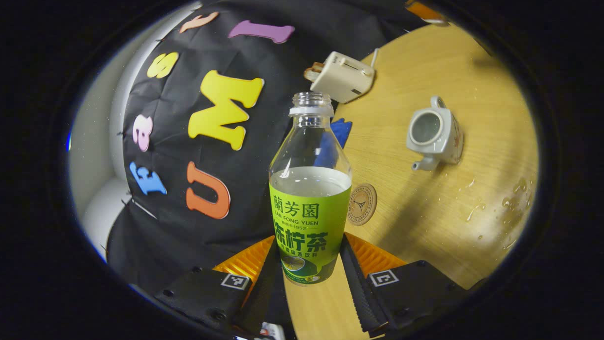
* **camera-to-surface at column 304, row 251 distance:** 4.0 inches.
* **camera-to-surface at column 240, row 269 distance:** 3.2 inches.
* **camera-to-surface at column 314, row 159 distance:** 3.7 inches.
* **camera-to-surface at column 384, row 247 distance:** 7.7 inches.
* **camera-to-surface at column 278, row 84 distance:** 21.5 inches.
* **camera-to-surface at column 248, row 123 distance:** 23.1 inches.
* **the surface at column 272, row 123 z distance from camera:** 23.5 inches.
